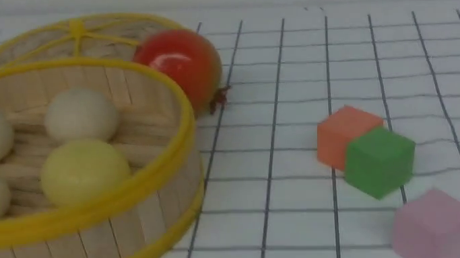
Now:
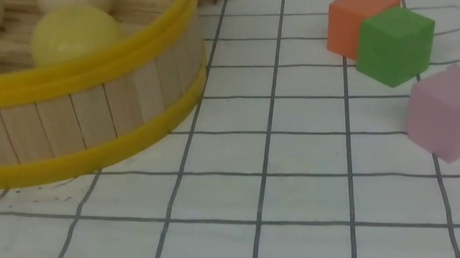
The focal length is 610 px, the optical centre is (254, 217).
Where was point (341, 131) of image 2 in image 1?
[332, 245]
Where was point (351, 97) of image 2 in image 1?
[340, 210]
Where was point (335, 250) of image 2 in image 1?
out of view
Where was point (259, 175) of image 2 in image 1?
out of view
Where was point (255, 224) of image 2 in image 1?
out of view
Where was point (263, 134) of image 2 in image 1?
[258, 249]
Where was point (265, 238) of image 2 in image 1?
out of view
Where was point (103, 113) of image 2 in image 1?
[108, 240]
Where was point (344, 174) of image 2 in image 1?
out of view
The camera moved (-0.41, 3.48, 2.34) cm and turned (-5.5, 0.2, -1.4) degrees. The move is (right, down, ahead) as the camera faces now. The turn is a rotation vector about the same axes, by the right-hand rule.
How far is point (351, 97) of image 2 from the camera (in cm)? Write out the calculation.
In image 1: (340, 210)
Lens distortion: small
Corrected for the turn = (340, 210) rotated by (5.5, -0.2, 1.4) degrees = (339, 153)
Parallax in y = 153 − 97 = 56 px
Pixels from centre = 153 − 217 = -64 px
Depth = (focal length × move down − pixels from centre × move ahead) / parallax = (610 × 3.48 − (-64) × 2.34) / 56 = (2122.8 − (-149.76)) / 56 = 2272.56 / 56 = 40.6 cm
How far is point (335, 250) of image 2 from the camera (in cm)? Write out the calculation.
In image 1: out of view, so can't triangulate
Depth by eye ≈ 29.9 cm
